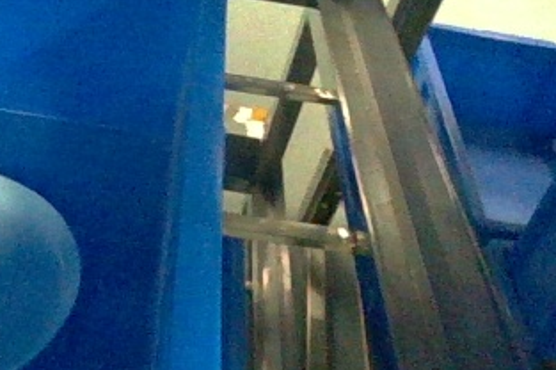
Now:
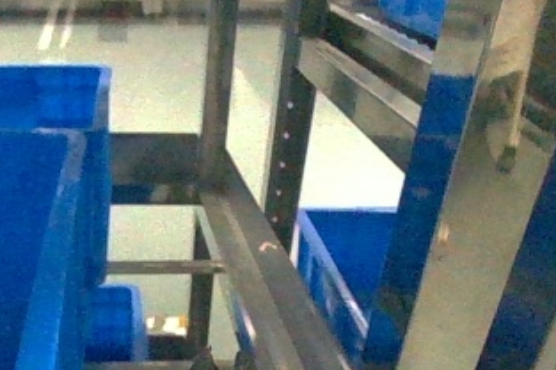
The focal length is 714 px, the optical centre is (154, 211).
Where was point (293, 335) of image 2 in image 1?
[419, 221]
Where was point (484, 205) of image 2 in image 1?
out of view
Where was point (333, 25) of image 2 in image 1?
out of view
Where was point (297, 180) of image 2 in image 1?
out of view
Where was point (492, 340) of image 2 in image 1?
out of view
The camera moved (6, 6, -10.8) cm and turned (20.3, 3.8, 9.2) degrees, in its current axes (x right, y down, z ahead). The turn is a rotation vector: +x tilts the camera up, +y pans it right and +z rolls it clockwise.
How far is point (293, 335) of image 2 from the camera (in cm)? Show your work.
Same point in image 1: (419, 221)
Lens distortion: small
Corrected for the turn = (419, 221) rotated by (-20.3, -3.8, -9.2) degrees = (399, 440)
Shift in x = 399 - 293 = 106 px
Pixels from centre = 399 - 154 = 245 px
Depth = (focal length * move right - pixels from centre * move ahead) / shift = (714 * 6 - 245 * (-10.8)) / 106 = (4284 - (-2646)) / 106 = 6930 / 106 = 65.4 cm
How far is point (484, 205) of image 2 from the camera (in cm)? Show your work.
Same point in image 1: out of view, so can't triangulate
Depth by eye: about 28.4 cm
